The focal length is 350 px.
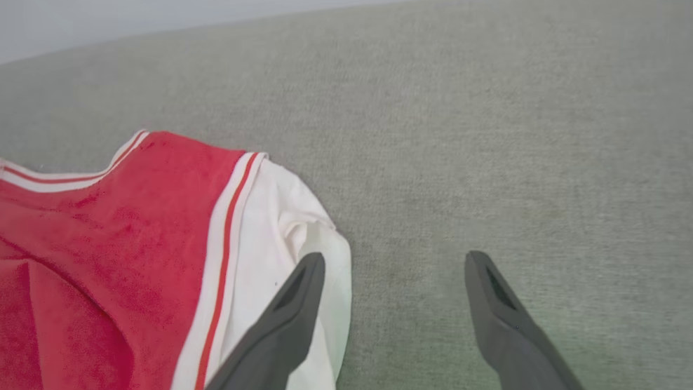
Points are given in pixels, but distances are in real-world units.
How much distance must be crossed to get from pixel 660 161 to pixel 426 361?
0.161 metres

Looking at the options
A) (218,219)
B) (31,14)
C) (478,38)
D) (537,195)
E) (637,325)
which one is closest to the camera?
(637,325)

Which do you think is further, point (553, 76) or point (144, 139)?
point (144, 139)

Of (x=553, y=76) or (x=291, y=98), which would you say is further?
(x=291, y=98)

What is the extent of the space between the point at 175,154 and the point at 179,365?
0.438ft

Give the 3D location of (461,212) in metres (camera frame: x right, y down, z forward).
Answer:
(0.061, 0.010, 0.179)

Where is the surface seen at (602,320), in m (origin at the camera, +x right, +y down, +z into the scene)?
(0.112, 0.056, 0.139)

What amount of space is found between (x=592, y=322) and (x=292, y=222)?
0.499 feet

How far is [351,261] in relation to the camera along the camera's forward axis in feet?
0.594

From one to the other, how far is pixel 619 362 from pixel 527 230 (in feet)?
0.222

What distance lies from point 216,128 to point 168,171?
0.047m

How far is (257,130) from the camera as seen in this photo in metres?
0.250

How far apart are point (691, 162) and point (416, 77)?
6.62 inches

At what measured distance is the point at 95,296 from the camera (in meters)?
0.185

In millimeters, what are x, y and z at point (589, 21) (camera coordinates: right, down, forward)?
(177, -128, 234)

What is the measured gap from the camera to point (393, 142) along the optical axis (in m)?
0.214

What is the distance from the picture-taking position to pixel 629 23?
225mm

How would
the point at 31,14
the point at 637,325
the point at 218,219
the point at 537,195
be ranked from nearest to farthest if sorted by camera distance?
the point at 637,325
the point at 537,195
the point at 218,219
the point at 31,14

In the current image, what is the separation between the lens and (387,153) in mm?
211

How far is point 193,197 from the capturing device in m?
0.225

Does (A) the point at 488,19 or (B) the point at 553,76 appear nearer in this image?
(B) the point at 553,76

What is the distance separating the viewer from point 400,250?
17.9cm

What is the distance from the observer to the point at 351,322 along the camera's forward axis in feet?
0.560
